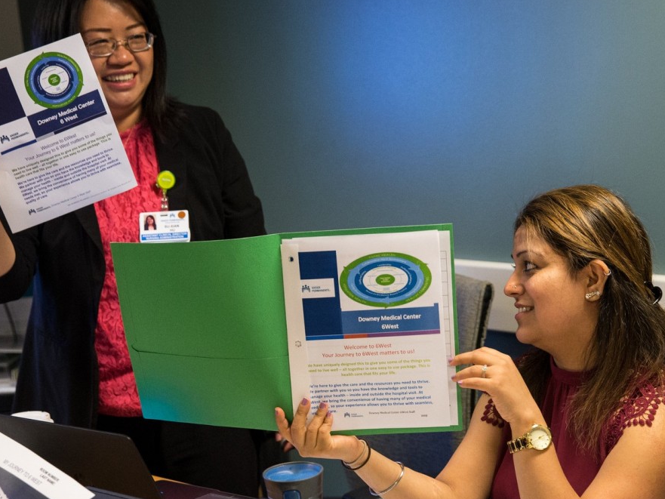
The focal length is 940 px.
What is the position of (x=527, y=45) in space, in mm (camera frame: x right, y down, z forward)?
(520, -544, 2529)

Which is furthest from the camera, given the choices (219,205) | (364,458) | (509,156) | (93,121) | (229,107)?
(229,107)

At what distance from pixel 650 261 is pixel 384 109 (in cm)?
144

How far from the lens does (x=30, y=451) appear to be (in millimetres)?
1297

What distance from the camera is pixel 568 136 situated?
8.11ft

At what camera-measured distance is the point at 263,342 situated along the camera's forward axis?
4.69 ft

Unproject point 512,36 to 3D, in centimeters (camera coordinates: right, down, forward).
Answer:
(49, -58, 256)

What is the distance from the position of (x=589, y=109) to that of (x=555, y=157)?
16 cm

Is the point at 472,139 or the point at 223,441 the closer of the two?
the point at 223,441

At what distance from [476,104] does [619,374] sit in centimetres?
126

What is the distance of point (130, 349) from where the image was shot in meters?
1.54

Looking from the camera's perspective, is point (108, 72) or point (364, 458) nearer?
point (364, 458)

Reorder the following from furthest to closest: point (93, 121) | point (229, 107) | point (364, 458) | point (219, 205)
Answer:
point (229, 107) > point (219, 205) > point (93, 121) > point (364, 458)

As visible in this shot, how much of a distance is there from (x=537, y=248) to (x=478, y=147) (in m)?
1.13

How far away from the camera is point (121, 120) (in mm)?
2143

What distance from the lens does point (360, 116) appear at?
120 inches

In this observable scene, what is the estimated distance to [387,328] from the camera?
138 cm

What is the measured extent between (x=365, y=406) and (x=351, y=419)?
3 centimetres

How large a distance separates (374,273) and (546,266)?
38 cm

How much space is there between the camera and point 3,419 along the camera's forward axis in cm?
164

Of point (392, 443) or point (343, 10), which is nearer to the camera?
point (392, 443)

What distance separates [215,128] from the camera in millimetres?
2226

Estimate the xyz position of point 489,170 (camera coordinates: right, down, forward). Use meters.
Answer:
(0.45, -0.22, 2.68)
